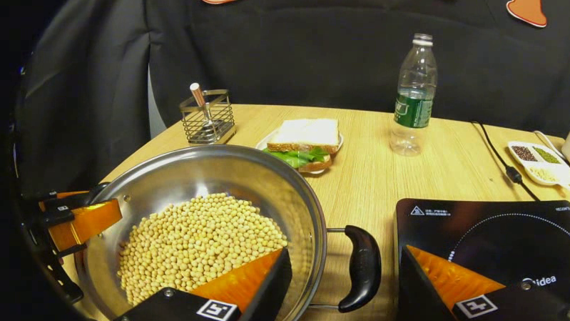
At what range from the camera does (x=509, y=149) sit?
0.961 ft

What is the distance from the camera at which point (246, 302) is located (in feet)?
0.285

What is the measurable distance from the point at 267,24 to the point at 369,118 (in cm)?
40.1

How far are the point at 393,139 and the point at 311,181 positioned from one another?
6.68 inches

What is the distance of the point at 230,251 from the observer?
0.216 meters

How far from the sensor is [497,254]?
0.120 m

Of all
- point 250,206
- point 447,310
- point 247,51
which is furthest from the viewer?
point 247,51

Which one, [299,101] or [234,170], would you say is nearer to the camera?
[234,170]

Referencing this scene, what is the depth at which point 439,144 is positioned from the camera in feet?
1.230

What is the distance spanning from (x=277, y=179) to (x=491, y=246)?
228 millimetres

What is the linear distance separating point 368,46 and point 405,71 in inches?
10.02

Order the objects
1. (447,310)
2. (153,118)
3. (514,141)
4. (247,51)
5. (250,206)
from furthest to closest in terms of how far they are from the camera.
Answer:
(153,118), (247,51), (514,141), (250,206), (447,310)

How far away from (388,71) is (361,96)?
0.364 ft

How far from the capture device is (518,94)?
35.4cm

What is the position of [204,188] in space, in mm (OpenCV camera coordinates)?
(-109, 41, 290)

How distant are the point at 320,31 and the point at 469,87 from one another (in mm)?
433

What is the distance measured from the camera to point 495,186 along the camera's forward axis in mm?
245

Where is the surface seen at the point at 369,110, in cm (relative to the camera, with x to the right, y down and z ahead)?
(22.9, -15.9, 58.9)

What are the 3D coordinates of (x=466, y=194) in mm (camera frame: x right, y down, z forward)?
(260, 61, 252)

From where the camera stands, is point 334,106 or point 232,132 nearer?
point 232,132

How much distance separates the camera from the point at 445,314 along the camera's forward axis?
0.176ft

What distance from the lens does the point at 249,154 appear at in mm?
261

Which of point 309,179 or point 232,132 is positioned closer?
point 309,179
